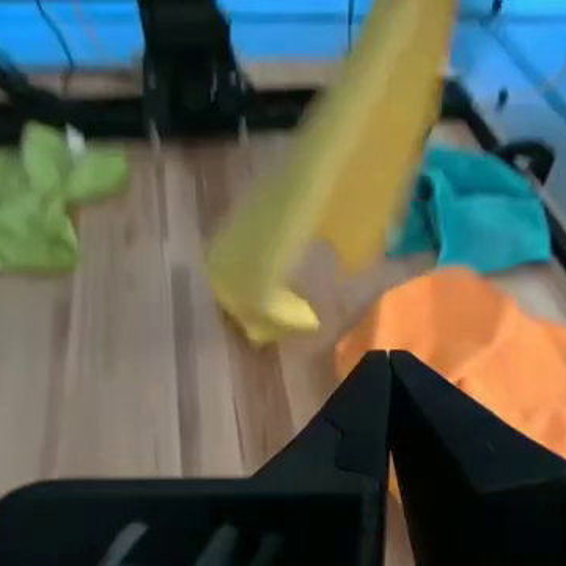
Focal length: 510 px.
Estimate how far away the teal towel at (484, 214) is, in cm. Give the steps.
Actual size ≈ 14.9 cm
Endpoints: (412, 198), (547, 228)
Size in the image = sqrt((547 - 412)^2 + (228 - 198)^2) = 138 px
Depth = focal length * actual size / size in the image = 510 * 14.9 / 138 = 55.1 cm
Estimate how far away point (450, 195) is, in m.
0.551
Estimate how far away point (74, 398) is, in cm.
40.2
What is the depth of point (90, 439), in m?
0.384
